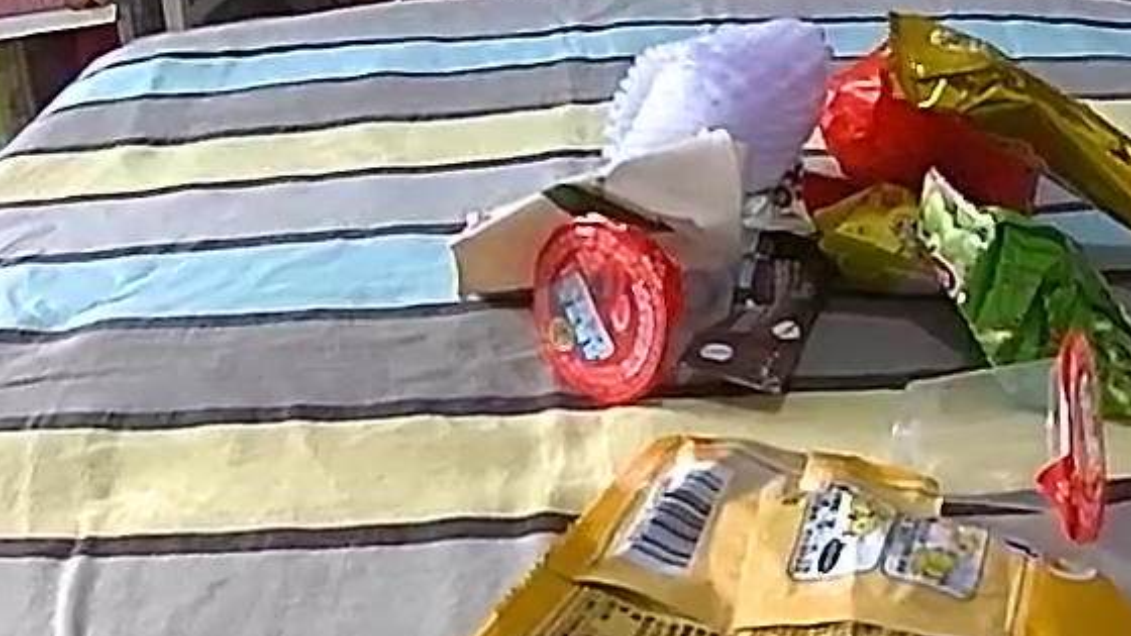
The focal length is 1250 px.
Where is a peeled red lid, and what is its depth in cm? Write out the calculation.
Position in the image: (1079, 457)
Endpoints: (1072, 330), (1072, 548)
Apparent size = 548 − 330 = 218 px
True size ≈ 4.6 cm
Distance = focal length × true size / apparent size = 1250 × 4.6 / 218 = 26.4 cm
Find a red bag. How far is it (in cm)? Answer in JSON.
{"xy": [883, 114], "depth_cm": 33.0}
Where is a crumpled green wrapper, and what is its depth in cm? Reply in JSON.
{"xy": [1055, 295], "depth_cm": 30.9}
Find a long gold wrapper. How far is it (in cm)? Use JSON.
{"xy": [1075, 144], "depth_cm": 34.0}
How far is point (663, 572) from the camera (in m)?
0.251
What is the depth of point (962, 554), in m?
0.245
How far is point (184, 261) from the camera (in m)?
0.381
